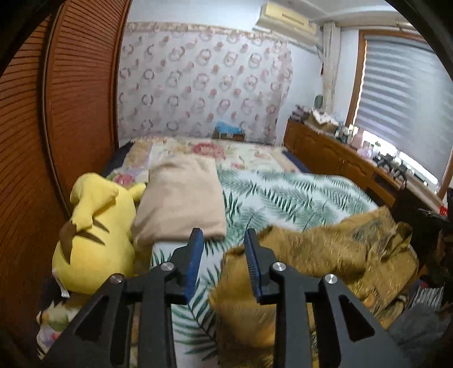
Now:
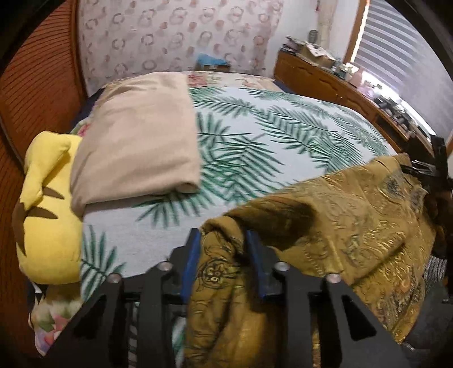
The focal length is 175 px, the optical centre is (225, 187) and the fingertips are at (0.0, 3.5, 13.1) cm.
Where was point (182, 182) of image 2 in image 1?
[216, 234]
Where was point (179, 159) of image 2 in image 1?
[215, 221]
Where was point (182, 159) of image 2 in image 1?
[217, 221]
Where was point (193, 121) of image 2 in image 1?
[221, 198]
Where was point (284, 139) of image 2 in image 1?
[278, 210]
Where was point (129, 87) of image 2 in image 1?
[175, 164]
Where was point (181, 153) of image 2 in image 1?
[216, 217]
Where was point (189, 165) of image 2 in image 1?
[220, 224]
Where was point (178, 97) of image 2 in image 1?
[211, 179]
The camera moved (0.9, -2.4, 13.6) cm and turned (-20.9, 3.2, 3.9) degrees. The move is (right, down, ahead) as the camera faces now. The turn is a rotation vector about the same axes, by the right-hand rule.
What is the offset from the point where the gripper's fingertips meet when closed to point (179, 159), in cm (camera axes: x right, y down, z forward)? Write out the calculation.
Match in image 1: (215, 221)
Lens distortion: too large to triangulate
Depth by eye ~ 15.1 cm
Right of the camera ~ -4.1 cm
Down from the camera ~ -2.5 cm
From the fingertips = (right, down, depth) - fingertips = (-4.1, -2.5, 15.1) - (0.0, 3.5, 13.1) = (-4.1, -6.0, 2.0) cm
If I closed now, would that point be between the fingertips? no
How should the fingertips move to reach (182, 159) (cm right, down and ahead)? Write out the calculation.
Match in image 1: (217, 221)
Lens distortion: small
Without the rotation = (217, 221) rotated by (20.9, -3.2, -3.9) degrees = (207, 157)
Disparity in x = 207 - 182 = 25 px
Pixels from centre = 207 - 225 = -18 px
Depth = (focal length * move right - pixels from centre * move ahead) / disparity = (175 * 0.9 - (-18) * 13.6) / 25 = (157.5 - (-244.8)) / 25 = 402.3 / 25 = 16.1 cm
Right of the camera = (x - centre x) * depth / focal length = (182 - 225) * 16.1 / 175 = -4.0 cm
Down from the camera = (y - centre y) * depth / focal length = (159 - 187) * 16.1 / 175 = -2.6 cm
From the fingertips = (right, down, depth) - fingertips = (-4.0, -2.6, 16.1) - (0.0, 3.5, 13.1) = (-4.0, -6.1, 3.0) cm
If I closed now, would that point be between the fingertips? no
